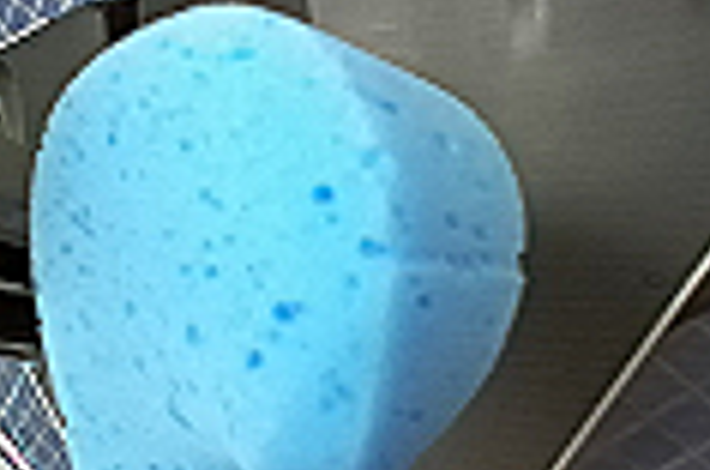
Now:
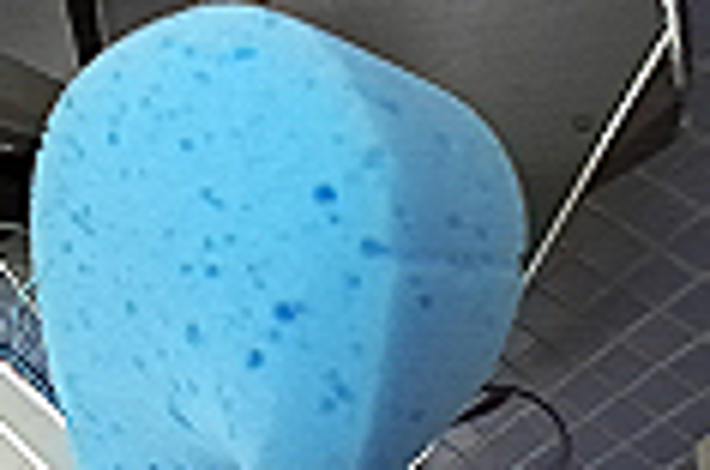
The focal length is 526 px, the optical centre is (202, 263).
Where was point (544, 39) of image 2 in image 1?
[610, 190]
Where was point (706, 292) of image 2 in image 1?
out of view
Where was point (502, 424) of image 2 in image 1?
out of view
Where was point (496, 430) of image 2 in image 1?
out of view
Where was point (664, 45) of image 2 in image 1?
out of view
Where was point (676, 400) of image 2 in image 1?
out of view
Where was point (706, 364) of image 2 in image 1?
out of view
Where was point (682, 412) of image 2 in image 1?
out of view
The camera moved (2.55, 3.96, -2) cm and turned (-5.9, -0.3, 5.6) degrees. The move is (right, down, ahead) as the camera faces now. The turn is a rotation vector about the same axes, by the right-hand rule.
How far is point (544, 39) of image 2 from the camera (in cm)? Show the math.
In image 1: (610, 190)
Lens distortion: small
Corrected for the turn = (610, 190) rotated by (5.9, 0.3, -5.6) degrees = (612, 92)
Disparity in x = 612 − 544 = 68 px
Pixels from centre = 612 − 202 = 410 px
Depth = (focal length × move right − pixels from centre × move ahead) / disparity = (526 × 2.55 − 410 × (-2)) / 68 = (1341.3 − (-820)) / 68 = 2161.3 / 68 = 31.8 cm
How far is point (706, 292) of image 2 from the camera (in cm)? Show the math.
In image 1: out of view, so can't triangulate
Estimated depth ≈ 56.8 cm
